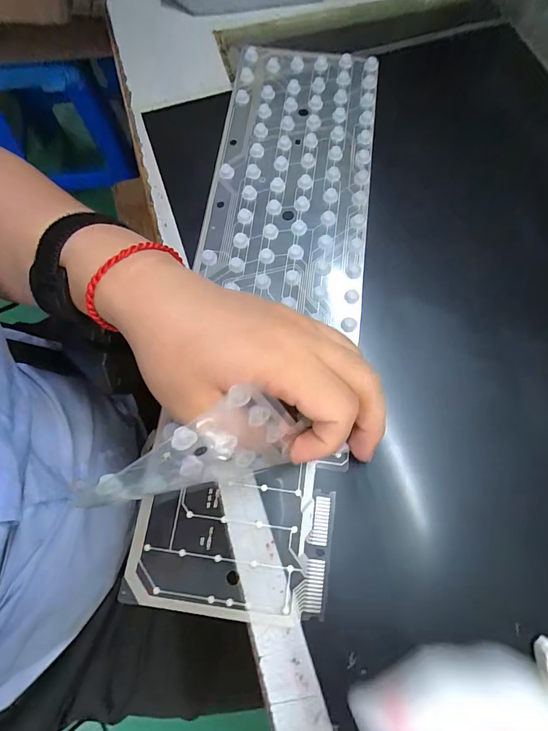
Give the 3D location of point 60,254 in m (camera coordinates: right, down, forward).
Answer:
(-0.120, -0.062, 0.219)

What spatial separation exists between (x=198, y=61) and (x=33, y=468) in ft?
1.433

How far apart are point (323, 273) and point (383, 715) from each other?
22.0cm

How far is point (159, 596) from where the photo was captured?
0.651 ft

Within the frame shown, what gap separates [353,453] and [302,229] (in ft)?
0.506

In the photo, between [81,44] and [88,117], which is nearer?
[81,44]

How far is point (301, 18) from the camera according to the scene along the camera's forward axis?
34.2 centimetres

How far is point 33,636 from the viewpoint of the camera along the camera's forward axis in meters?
0.284

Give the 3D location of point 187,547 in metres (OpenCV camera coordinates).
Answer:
(-0.046, 0.096, 0.206)

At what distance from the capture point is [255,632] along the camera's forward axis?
195 millimetres

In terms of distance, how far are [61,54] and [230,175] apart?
2.651 ft

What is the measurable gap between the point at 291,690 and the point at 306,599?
0.131ft

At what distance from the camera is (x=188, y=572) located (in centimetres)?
20.2

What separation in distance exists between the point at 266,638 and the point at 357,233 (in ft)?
0.810

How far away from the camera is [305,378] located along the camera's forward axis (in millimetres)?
178

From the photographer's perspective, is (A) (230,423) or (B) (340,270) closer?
(A) (230,423)

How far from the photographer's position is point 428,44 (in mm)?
343

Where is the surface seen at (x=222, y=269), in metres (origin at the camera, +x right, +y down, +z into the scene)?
(-0.035, -0.065, 0.262)

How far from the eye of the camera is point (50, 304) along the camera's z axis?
0.772ft

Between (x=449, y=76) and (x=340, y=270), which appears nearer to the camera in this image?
(x=340, y=270)

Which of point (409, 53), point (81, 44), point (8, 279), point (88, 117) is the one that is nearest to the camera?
point (8, 279)

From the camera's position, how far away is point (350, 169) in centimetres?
28.7

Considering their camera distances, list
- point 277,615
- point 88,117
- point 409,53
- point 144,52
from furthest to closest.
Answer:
point 88,117 > point 144,52 > point 409,53 > point 277,615
